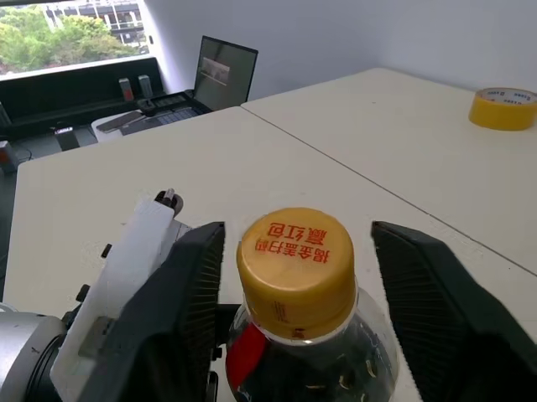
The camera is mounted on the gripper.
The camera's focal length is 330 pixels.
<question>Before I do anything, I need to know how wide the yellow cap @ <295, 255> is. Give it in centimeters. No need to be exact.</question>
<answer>approximately 3 centimetres</answer>
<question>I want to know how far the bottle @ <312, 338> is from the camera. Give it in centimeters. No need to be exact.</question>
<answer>approximately 8 centimetres</answer>
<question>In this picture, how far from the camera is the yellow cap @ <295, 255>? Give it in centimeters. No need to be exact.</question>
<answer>approximately 8 centimetres</answer>
